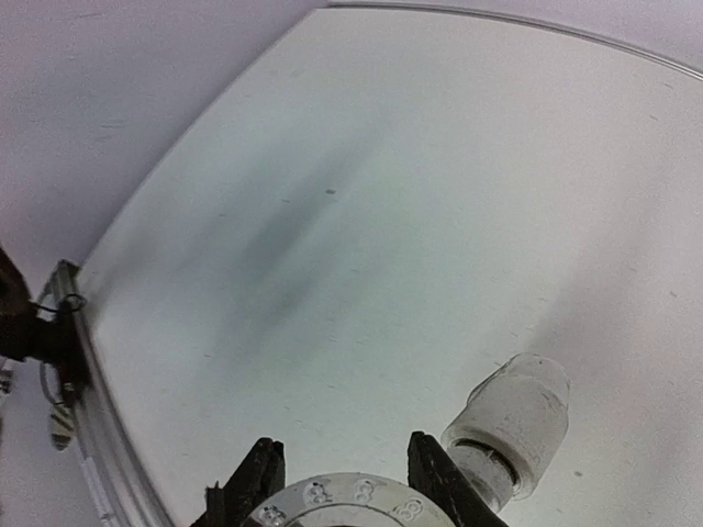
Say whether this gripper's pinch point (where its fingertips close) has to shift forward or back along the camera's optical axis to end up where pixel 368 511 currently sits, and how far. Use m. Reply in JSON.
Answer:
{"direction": "back", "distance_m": 0.029}

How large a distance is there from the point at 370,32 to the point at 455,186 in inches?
15.78

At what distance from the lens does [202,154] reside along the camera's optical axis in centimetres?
61.9

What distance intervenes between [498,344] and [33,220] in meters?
0.704

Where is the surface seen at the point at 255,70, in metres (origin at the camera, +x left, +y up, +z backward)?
(0.166, 0.364, -0.636)

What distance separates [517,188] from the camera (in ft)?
1.023

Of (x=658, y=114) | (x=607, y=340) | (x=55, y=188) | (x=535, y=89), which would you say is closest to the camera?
(x=607, y=340)

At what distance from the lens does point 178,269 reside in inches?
19.32

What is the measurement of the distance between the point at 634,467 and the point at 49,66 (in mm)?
815

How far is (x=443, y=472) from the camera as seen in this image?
0.073m

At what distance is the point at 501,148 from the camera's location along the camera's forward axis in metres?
0.339

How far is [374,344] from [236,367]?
149 mm

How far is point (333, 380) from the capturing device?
31.1 cm

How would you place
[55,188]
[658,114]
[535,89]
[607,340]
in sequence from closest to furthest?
[607,340] → [658,114] → [535,89] → [55,188]

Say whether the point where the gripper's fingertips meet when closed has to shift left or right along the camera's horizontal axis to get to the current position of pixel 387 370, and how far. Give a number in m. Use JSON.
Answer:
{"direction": "right", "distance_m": 0.033}

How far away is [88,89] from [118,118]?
7.4 centimetres

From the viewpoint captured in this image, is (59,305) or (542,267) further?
(59,305)

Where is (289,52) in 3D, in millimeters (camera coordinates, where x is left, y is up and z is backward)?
(104, 408, -646)

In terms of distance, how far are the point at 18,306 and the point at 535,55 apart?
73.3 centimetres

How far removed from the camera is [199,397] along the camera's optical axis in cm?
36.9

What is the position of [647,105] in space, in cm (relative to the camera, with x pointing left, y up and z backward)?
(-31.2, 16.3, -27.8)

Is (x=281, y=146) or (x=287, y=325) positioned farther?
(x=281, y=146)

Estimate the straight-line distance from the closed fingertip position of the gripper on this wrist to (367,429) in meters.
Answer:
0.200

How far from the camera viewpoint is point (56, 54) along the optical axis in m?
0.403

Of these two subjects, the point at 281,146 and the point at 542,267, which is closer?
the point at 542,267

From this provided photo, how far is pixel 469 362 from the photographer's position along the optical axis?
26.6cm

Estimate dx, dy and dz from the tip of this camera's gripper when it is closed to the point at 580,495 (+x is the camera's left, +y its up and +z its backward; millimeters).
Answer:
(-154, -102, -90)
